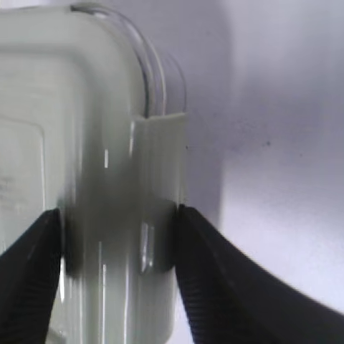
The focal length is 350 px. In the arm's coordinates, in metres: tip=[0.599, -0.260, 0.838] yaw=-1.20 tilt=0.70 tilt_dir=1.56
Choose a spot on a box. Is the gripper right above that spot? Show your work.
Box: pixel (33, 143)
Where the gripper would land: (117, 232)
Offset right in the image ≈ -0.021 m
Offset up in the image ≈ 0.031 m
Image right, in the arm's axes = (cos(yaw), sin(yaw)) = (cos(-1.20), sin(-1.20)) = (0.362, -0.932)
Image up, in the arm's axes = (-sin(yaw), cos(yaw)) = (0.932, 0.362)
Move = offset right × image right + offset up × image up = -0.021 × (0.362, -0.932) + 0.031 × (0.932, 0.362) = (0.021, 0.031) m
Goal = tip + move = (0.599, -0.260) + (0.021, 0.031) = (0.620, -0.229) m
Length of the move = √(0.021² + 0.031²) = 0.037 m
Lined up (within 0.02 m)? 0.037 ≥ 0.02, so no
